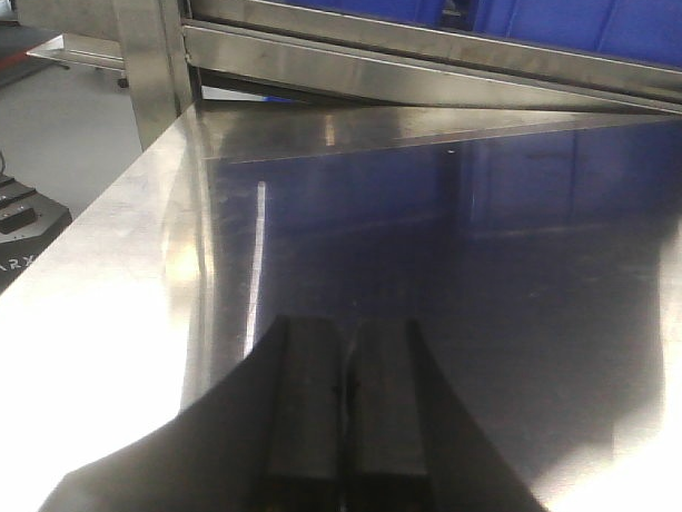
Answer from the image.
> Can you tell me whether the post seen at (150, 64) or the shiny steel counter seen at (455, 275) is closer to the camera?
shiny steel counter
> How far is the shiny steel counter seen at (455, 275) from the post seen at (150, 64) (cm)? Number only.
41.0
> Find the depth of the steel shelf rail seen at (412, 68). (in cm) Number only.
57.3
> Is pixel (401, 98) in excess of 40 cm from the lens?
yes
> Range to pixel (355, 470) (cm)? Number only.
7.1
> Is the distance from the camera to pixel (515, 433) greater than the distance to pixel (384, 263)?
no
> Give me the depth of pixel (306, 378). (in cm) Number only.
8.8
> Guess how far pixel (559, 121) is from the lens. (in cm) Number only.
57.1
